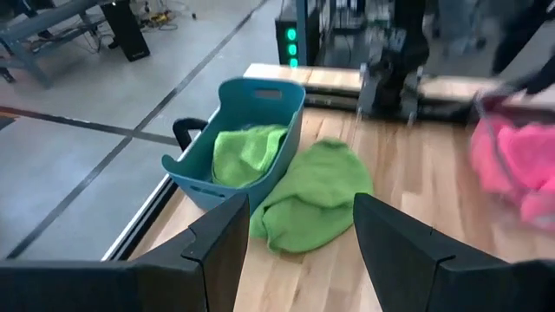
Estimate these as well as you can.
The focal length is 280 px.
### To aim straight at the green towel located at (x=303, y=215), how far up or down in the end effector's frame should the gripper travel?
Down by 178 mm

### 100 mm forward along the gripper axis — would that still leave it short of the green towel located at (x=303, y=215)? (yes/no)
Yes

